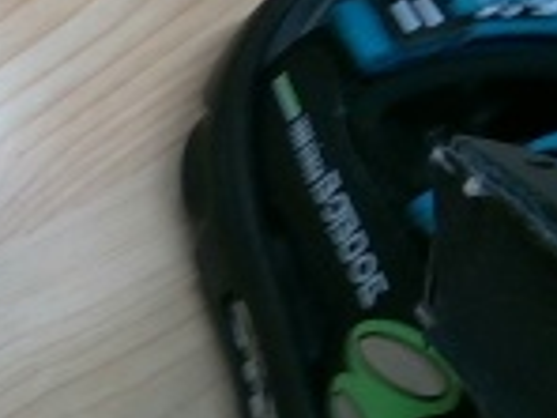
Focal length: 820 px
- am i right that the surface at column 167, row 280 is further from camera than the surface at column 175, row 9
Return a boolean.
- false
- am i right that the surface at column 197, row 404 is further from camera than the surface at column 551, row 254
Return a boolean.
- true
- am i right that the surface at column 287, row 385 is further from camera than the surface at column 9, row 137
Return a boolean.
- false
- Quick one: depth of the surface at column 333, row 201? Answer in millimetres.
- 158 millimetres
